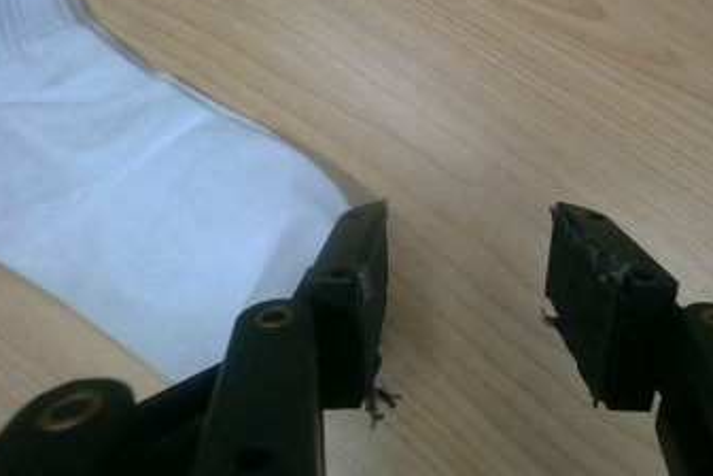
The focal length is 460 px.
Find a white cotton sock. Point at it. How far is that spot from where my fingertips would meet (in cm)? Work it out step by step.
Where the fingertips would meet: pixel (460, 247), depth ~ 11.2 cm
White cotton sock: pixel (153, 207), depth ~ 16.6 cm
Ahead = object depth - fingertip depth = 16.6 - 11.2 = 5.4 cm
Right of the fingertips ~ -10.6 cm
Down from the fingertips ~ -1.1 cm
Straight-line distance = sqrt(ahead**2 + right**2 + down**2) = sqrt(5.4**2 + (-10.6)**2 + (-1.1)**2) = 11.9 cm
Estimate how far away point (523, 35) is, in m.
0.189
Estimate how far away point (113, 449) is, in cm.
5.0
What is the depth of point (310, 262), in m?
0.163
